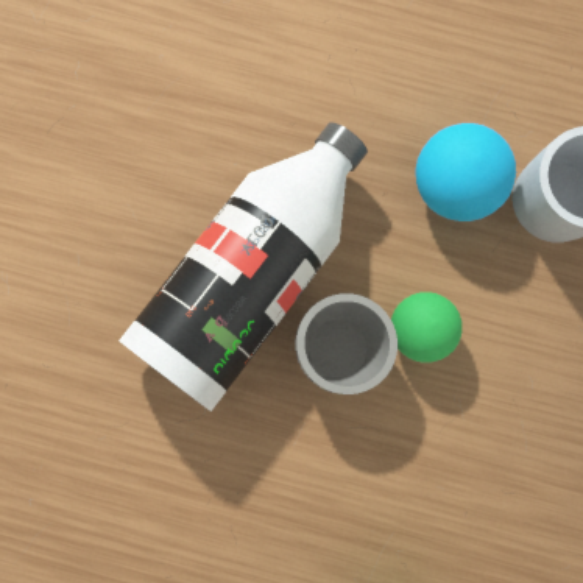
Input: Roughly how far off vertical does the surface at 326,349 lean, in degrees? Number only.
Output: 90
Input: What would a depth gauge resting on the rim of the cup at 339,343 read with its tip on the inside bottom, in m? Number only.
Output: 0.042
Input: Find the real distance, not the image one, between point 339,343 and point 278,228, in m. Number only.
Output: 0.097
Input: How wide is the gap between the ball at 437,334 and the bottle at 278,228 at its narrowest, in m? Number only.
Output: 0.052
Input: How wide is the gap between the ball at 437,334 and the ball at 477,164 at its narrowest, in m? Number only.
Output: 0.046
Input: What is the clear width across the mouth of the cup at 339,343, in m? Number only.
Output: 0.049
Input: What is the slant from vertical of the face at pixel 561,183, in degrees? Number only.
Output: 90
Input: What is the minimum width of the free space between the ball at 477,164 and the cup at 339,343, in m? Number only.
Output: 0.072
